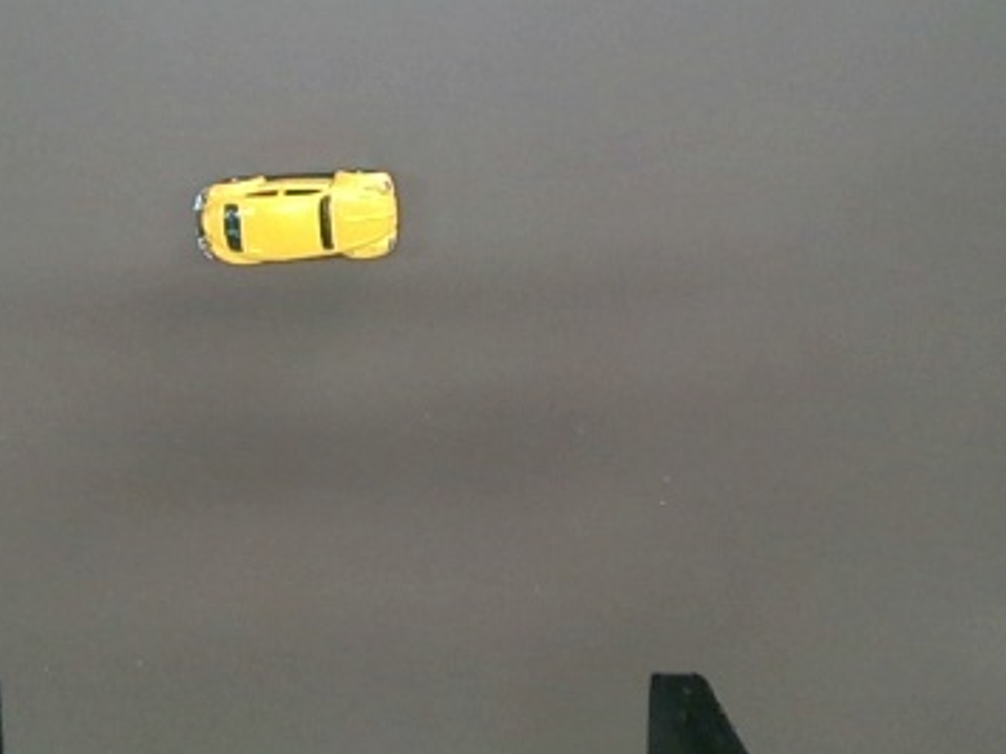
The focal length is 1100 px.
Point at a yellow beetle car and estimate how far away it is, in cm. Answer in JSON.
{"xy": [264, 219], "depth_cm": 58.5}
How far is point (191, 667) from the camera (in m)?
0.683
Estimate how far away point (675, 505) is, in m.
0.660
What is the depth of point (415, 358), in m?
0.636
